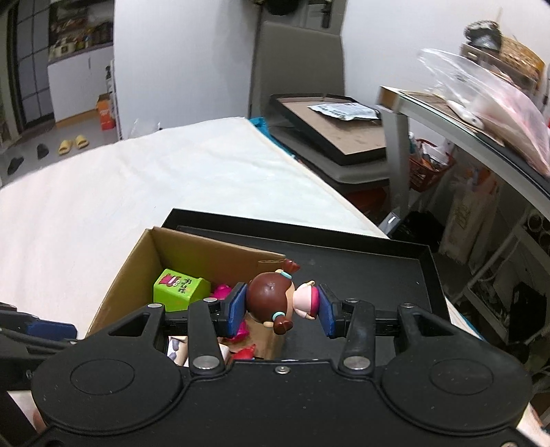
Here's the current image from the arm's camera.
Operator: Tell me the distance between the camera and the surface at 445,254. A rough figure will do.
Robot: 63 cm
Operator: Quick check: how far is the metal shelf seen at 447,117 from the green cube seen at 180,289? A rough figure will do.
Robot: 43 cm
Operator: Work out how far the green cube seen at 180,289 is from the camera's viewpoint. A rough figure will do.
Robot: 24 cm
Operator: How far are the surface at 102,66 and the surface at 174,60 from each other? A rough figure will do.
Robot: 131 cm
Operator: Find the distance between the surface at 183,76 and the camera. A rough figure will do.
Robot: 129 cm
Operator: Compare the depth of the metal shelf seen at 447,117 and the surface at 355,26. Which is farther?
Robot: the surface at 355,26
Operator: I'd like the distance from the camera to the surface at 220,65. A rough figure will do.
Robot: 137 cm
Operator: how far is it the surface at 183,76 to the surface at 151,131
A rough figure will do.
Robot: 39 cm
